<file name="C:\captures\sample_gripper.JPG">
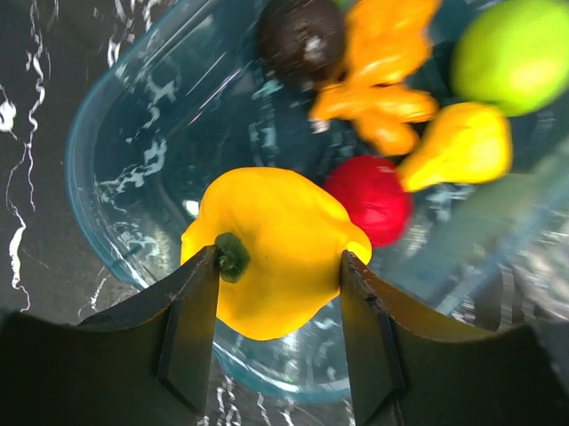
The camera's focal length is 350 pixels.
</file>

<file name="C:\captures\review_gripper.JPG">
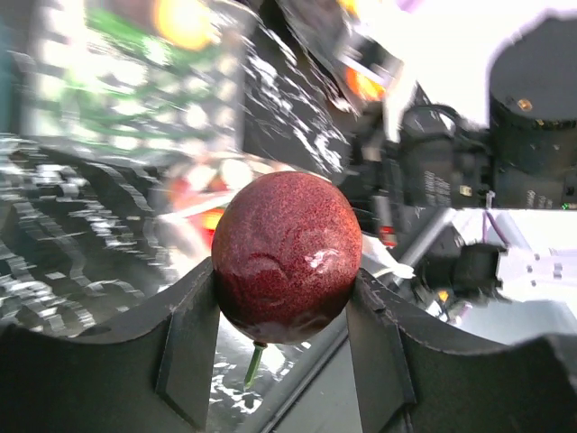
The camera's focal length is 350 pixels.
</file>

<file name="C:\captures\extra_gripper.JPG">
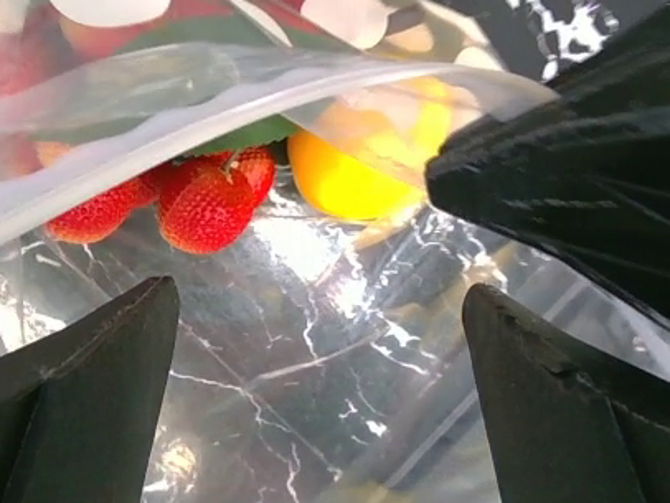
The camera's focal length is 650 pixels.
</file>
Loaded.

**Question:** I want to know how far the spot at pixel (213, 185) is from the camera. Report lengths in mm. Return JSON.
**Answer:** {"value_mm": 248}

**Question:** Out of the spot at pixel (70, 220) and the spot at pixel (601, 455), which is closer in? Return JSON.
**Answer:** {"value": "spot at pixel (601, 455)"}

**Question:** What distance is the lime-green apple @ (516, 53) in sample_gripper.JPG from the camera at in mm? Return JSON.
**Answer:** {"value_mm": 228}

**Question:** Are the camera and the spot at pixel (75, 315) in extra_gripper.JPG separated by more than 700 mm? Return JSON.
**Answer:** {"value": false}

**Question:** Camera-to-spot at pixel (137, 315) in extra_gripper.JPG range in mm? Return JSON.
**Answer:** {"value_mm": 117}

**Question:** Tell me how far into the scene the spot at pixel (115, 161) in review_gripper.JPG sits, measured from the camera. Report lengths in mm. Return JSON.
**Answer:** {"value_mm": 420}

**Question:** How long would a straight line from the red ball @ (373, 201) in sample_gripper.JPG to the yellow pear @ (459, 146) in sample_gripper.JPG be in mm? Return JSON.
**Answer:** {"value_mm": 80}

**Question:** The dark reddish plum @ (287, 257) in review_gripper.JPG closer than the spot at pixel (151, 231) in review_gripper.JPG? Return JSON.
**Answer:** {"value": true}

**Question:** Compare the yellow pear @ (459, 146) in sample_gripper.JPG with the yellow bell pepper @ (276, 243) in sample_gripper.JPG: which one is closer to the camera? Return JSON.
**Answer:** {"value": "yellow bell pepper"}

